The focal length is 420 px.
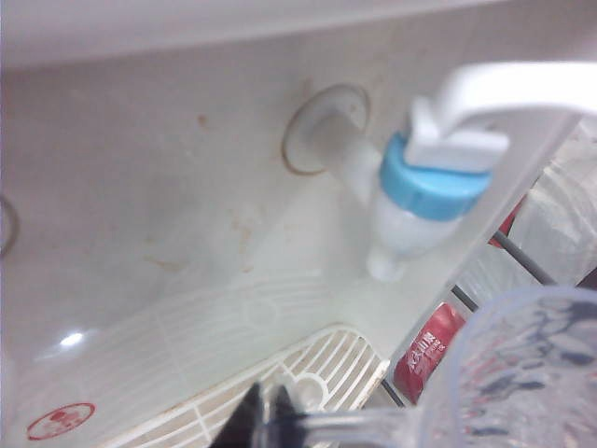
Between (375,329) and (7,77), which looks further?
(375,329)

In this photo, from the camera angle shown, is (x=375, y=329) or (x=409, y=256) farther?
(x=375, y=329)

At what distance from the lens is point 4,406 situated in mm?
146

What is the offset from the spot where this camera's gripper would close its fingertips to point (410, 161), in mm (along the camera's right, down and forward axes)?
(32, -52, -4)

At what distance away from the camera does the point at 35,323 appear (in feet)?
0.409

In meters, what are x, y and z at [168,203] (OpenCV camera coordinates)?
(-0.039, -0.006, 0.119)

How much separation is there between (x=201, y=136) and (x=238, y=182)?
0.023m

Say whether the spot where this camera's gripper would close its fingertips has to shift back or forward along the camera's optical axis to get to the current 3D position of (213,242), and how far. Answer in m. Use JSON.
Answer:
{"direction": "forward", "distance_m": 0.048}

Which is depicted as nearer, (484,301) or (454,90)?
(454,90)

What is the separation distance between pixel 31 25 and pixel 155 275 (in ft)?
0.272

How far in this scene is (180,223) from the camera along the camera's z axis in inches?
5.03

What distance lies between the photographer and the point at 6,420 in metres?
0.153

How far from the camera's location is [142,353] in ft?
0.557

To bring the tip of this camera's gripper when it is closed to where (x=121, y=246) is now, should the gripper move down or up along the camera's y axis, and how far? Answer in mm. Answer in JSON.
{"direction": "up", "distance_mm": 32}

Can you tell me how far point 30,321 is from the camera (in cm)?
12.3

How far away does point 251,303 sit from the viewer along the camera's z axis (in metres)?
0.192

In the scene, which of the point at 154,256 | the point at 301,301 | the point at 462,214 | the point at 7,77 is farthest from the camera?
the point at 301,301

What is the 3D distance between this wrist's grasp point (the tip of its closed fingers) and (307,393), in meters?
0.171

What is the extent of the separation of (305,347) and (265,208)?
0.150 meters

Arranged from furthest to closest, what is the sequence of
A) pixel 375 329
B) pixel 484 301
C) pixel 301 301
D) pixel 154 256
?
pixel 484 301 → pixel 375 329 → pixel 301 301 → pixel 154 256

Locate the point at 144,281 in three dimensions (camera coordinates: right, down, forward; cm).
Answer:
(-5.3, 1.8, 13.8)

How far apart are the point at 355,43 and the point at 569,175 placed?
15.44 inches

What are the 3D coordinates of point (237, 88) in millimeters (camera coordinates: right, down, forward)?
(-17, -34, 105)

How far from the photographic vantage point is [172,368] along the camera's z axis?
0.194 meters

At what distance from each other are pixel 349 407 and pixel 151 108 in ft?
0.702

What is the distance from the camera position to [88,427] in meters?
0.190

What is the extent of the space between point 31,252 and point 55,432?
0.114 m
